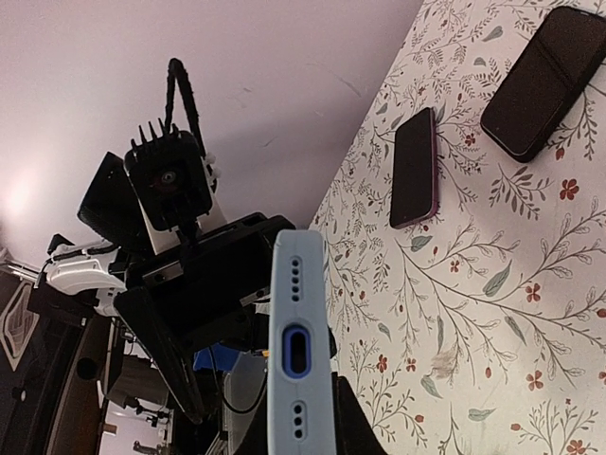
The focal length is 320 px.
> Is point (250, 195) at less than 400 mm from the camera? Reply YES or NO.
NO
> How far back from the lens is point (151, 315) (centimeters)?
15.1 cm or so.
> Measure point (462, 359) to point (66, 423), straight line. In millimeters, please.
Around 4871 mm, point to point.
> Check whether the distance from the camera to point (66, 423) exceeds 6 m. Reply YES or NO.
NO
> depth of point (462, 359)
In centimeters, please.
I'd estimate 22.8 cm.
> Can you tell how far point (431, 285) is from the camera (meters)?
Close to 0.290 m.
